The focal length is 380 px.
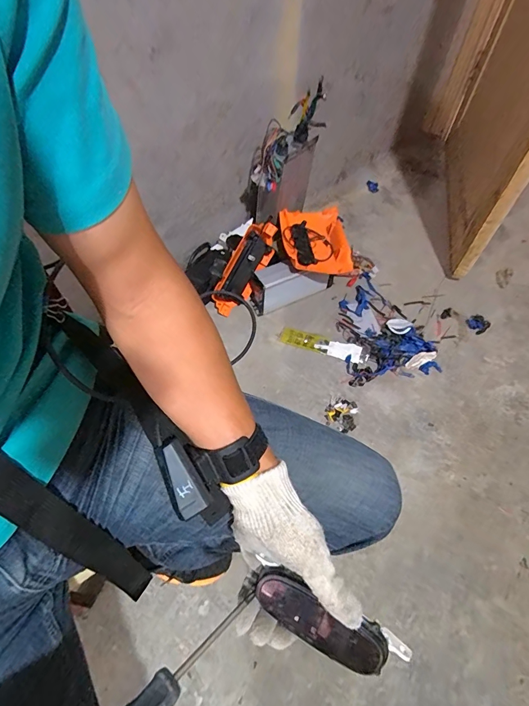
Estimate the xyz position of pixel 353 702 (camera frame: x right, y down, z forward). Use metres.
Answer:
(0.148, 0.583, 0.628)

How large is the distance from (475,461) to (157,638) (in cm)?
75.3

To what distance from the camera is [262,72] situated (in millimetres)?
882

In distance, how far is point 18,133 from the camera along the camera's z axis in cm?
18.7

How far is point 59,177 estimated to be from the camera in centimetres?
21.8

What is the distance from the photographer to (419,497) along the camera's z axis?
817mm

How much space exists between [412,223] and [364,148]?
1.155 ft

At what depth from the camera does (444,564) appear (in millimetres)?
745

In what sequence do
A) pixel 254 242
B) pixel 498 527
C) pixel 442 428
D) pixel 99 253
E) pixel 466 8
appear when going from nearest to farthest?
1. pixel 99 253
2. pixel 498 527
3. pixel 442 428
4. pixel 254 242
5. pixel 466 8

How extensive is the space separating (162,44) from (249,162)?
39.0cm

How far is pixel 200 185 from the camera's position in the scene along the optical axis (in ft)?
3.122

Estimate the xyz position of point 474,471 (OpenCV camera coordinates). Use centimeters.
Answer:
(47.7, 26.9, 85.6)

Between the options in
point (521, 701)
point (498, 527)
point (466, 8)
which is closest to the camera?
point (521, 701)

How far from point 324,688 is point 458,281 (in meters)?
1.131

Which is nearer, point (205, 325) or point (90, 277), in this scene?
point (90, 277)

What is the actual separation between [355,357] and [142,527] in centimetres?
74.2

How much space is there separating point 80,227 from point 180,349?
0.402ft

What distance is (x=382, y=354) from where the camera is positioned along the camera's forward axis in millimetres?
1021

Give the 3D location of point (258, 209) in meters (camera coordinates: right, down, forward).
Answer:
(-0.019, -0.428, 1.123)

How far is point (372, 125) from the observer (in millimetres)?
1397

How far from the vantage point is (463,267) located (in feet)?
3.903

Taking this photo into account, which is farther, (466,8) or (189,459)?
(466,8)

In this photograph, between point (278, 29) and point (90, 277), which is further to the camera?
point (278, 29)
